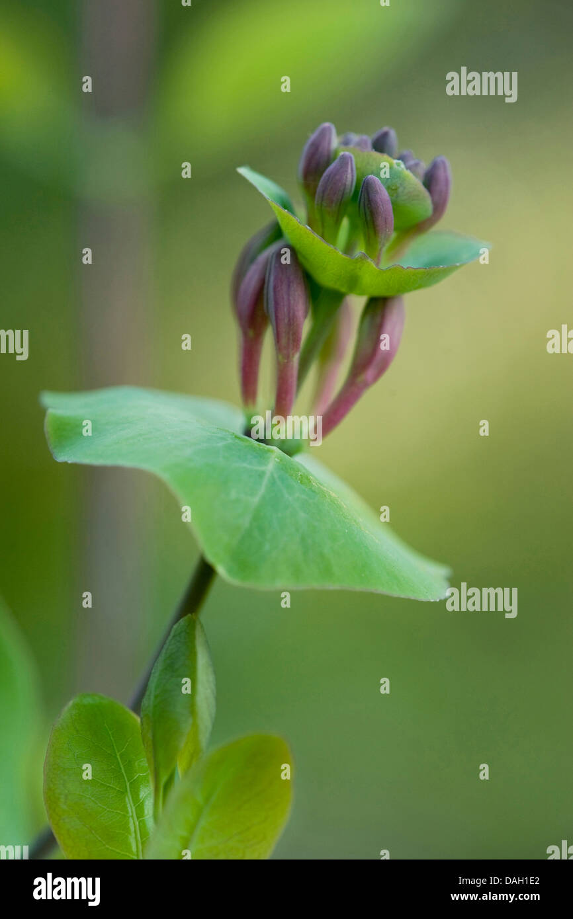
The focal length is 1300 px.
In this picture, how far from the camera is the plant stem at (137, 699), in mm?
174 millimetres
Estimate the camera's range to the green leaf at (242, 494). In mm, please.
160 millimetres
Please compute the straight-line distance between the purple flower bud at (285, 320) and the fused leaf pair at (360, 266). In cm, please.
1.3 centimetres
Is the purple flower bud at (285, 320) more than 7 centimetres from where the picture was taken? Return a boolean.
true
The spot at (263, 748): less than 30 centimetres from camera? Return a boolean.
true
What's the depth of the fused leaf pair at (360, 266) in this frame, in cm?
17.3 centimetres
